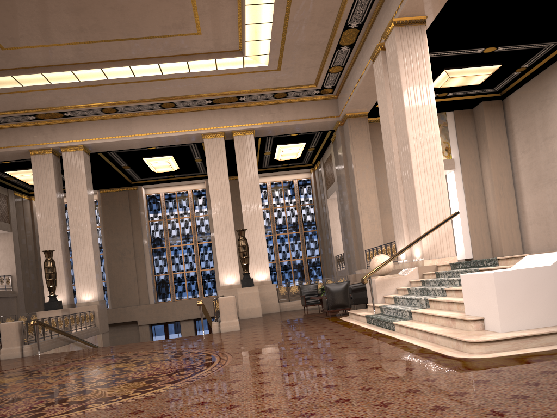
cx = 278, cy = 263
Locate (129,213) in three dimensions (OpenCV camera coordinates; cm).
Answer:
(-710, -240, 2280)

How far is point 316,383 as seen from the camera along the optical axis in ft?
14.7

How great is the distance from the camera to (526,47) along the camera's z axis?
13.0 meters

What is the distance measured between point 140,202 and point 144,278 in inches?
143

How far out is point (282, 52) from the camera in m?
13.3

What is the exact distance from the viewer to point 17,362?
31.5 feet

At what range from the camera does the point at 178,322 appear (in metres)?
22.9

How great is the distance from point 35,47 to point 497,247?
49.7 ft

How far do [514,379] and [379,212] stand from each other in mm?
13366

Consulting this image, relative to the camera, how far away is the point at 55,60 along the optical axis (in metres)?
12.5

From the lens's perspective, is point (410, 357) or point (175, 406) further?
point (410, 357)

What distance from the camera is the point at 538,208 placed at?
15.3 meters

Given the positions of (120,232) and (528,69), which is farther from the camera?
(120,232)

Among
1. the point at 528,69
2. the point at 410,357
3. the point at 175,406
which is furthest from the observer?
the point at 528,69

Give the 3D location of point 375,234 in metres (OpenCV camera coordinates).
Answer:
(3.22, -0.99, 15.99)

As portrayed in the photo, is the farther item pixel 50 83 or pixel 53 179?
pixel 53 179

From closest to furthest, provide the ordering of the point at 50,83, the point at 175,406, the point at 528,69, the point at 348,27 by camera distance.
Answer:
the point at 175,406, the point at 348,27, the point at 50,83, the point at 528,69

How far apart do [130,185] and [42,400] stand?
18.7 meters

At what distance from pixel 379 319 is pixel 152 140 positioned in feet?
37.4

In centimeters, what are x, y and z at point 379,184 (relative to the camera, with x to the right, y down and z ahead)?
(356, -280, 1681)

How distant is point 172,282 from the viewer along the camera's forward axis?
23413 mm

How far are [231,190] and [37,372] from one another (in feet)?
53.8

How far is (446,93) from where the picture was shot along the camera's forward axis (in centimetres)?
1576
